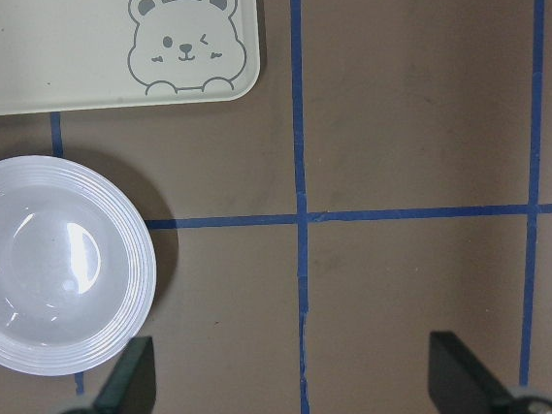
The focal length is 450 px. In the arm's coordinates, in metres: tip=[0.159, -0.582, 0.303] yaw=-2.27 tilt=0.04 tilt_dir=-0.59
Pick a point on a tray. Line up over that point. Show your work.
Tray: pixel (55, 28)
Spot straight below the gripper: (269, 216)
Error right in the image ≈ -0.206 m
Error up in the image ≈ 0.192 m
Image right, in the arm's axes = (cos(yaw), sin(yaw)) = (cos(-2.27), sin(-2.27)) = (-0.644, -0.765)
Image up, in the arm's axes = (-sin(yaw), cos(yaw)) = (0.765, -0.644)
Move = error right * image right + error up * image up = -0.206 * (-0.644, -0.765) + 0.192 * (0.765, -0.644) = (0.280, 0.034) m
Goal = tip + move = (0.159, -0.582) + (0.280, 0.034) = (0.439, -0.548) m
Length of the move = sqrt(0.280^2 + 0.034^2) = 0.282 m
Lined up to begin with (within 0.02 m)? 0.282 >= 0.02, so no
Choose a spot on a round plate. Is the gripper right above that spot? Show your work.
Round plate: pixel (49, 263)
Spot straight below the gripper: (269, 216)
Error right in the image ≈ -0.230 m
Error up in the image ≈ -0.045 m
Image right, in the arm's axes = (cos(yaw), sin(yaw)) = (cos(-2.27), sin(-2.27)) = (-0.644, -0.765)
Image up, in the arm's axes = (-sin(yaw), cos(yaw)) = (0.765, -0.644)
Move = error right * image right + error up * image up = -0.230 * (-0.644, -0.765) + (-0.045) * (0.765, -0.644) = (0.114, 0.205) m
Goal = tip + move = (0.159, -0.582) + (0.114, 0.205) = (0.273, -0.377) m
Length of the move = sqrt(0.114^2 + 0.205^2) = 0.235 m
Lined up (within 0.02 m)? 0.235 >= 0.02, so no
